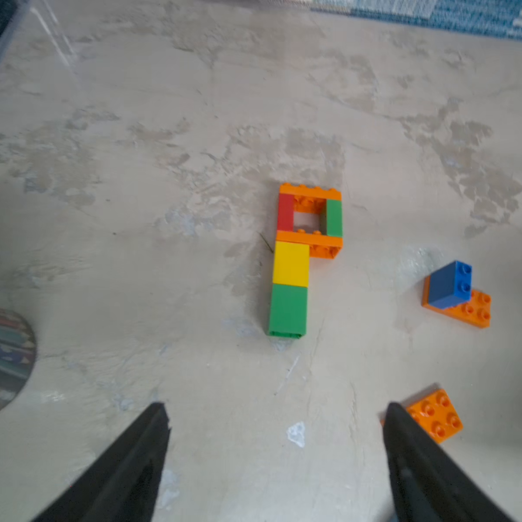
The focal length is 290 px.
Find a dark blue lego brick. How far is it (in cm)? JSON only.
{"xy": [449, 292], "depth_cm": 26.5}
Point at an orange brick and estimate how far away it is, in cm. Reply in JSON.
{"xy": [431, 412], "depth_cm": 25.2}
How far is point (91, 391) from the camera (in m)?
0.24
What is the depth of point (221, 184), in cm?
32.3
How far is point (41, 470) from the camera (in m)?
0.22
